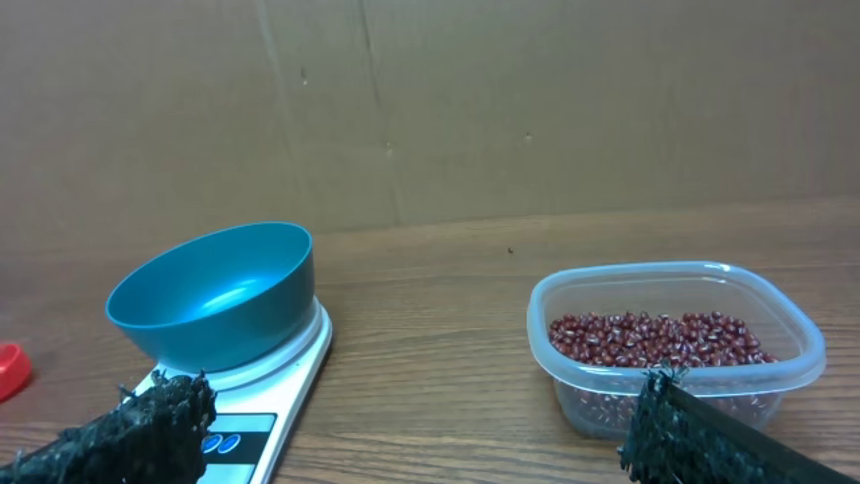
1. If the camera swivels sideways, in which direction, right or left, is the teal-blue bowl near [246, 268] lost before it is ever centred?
right
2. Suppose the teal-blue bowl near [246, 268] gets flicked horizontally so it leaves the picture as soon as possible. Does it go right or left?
left
